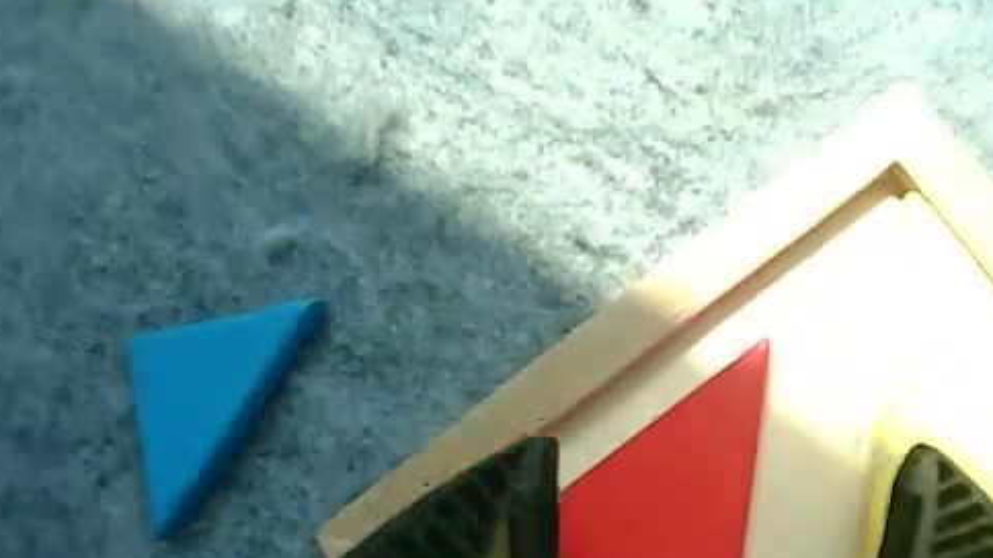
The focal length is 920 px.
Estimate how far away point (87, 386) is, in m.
0.167
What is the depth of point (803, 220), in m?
0.155
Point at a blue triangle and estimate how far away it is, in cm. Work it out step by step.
Position in the image: (208, 376)
Endpoints: (129, 345), (249, 425)
Size in the image = √((249 - 129)² + (425 - 345)²) = 144 px
Actual size ≈ 2.4 cm
Distance from the camera = focal length × actual size / size in the image = 920 × 2.4 / 144 = 15.3 cm
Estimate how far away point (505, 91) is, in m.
0.165
